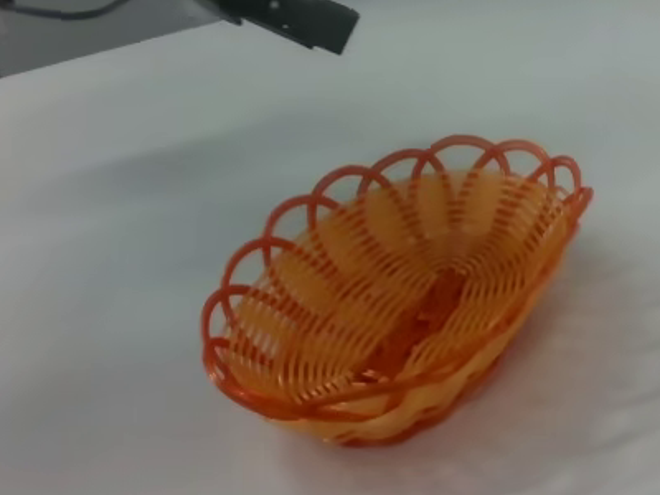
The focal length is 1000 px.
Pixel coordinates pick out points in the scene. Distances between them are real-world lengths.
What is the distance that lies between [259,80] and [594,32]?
221 millimetres

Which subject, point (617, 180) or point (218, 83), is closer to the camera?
point (617, 180)

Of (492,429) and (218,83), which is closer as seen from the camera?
(492,429)

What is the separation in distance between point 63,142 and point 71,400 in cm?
27.8

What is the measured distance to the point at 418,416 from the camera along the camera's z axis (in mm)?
333

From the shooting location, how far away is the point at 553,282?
0.398 meters

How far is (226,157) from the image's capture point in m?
0.572

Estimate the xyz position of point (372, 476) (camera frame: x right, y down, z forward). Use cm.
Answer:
(1.4, 7.5, 32.7)

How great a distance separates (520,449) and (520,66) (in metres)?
0.331

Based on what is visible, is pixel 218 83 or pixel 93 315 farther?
pixel 218 83

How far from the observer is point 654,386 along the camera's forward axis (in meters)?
0.333

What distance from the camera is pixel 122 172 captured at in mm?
582

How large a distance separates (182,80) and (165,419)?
14.66 inches

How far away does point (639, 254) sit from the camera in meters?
0.403

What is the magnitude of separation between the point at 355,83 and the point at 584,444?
1.187 ft

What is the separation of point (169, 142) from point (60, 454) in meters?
0.271

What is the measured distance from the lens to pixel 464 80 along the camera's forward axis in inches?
23.63

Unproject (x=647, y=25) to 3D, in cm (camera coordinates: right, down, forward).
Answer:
(19.9, -13.9, 61.6)

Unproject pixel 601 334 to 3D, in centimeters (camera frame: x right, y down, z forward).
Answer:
(10.0, 3.2, 36.4)

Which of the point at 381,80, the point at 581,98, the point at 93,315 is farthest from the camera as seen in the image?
the point at 381,80

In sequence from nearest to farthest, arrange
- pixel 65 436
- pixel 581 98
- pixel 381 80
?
pixel 65 436 < pixel 581 98 < pixel 381 80

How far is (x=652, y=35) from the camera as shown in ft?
1.961

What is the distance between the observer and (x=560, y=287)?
0.394 meters
